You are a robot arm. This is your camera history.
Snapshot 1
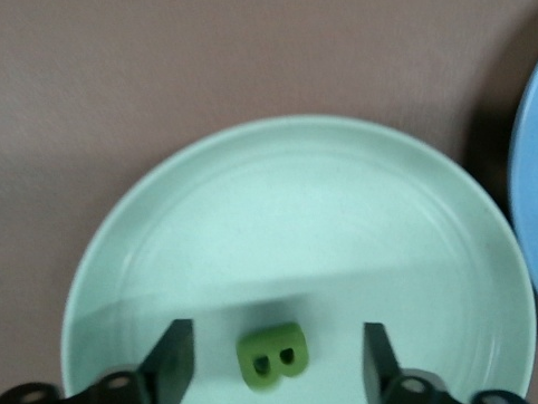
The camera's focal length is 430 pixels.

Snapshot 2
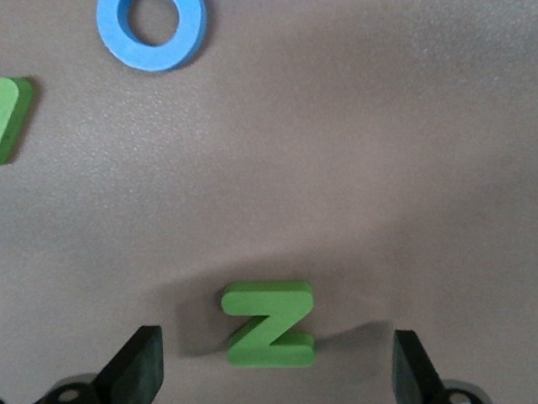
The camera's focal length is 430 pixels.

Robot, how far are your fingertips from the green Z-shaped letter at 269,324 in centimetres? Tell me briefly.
About 2.2cm straight-line.
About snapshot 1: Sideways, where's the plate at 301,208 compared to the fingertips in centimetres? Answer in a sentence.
It comes to 0.9cm to the right.
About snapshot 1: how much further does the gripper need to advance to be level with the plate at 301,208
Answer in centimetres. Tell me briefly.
2.4cm or so.
